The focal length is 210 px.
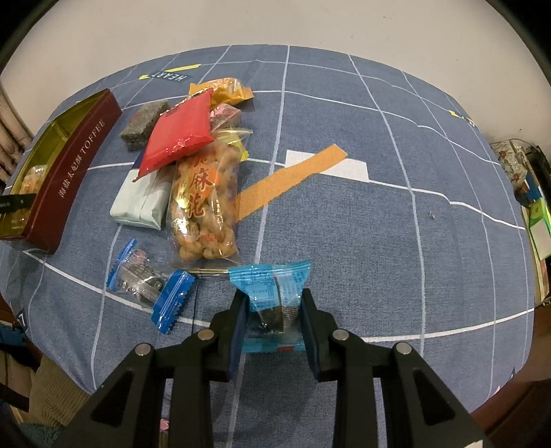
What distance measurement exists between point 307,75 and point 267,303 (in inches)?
12.28

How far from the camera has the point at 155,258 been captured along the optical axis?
0.135 meters

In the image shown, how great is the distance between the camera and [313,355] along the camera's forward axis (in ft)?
0.233

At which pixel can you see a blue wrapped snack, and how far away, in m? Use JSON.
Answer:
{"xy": [272, 289], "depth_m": 0.106}

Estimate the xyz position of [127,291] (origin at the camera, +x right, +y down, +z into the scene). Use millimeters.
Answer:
(-93, 34, 109)

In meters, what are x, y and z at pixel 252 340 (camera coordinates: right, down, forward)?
(-0.011, 0.057, 0.108)

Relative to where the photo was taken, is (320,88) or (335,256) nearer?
(335,256)

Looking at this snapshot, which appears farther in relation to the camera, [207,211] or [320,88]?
[320,88]

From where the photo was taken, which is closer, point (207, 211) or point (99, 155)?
point (207, 211)

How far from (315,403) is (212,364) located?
0.081 meters

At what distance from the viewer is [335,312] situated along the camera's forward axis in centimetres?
12.4

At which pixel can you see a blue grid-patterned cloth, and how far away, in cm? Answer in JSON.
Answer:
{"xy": [379, 207], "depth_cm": 15.3}

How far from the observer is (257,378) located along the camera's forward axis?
0.351ft

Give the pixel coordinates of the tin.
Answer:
(79, 169)

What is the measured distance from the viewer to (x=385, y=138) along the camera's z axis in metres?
0.189

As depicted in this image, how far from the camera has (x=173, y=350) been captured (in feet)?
0.231

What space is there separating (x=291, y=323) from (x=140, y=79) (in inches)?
19.02

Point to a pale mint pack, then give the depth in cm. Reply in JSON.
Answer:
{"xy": [141, 203], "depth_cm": 13.2}

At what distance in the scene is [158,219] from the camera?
135mm

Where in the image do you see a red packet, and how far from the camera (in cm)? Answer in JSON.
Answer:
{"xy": [179, 134], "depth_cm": 12.3}

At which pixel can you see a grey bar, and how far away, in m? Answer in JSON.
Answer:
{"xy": [145, 124], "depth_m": 0.162}

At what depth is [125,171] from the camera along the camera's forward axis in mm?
169

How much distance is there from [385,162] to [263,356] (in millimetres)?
193
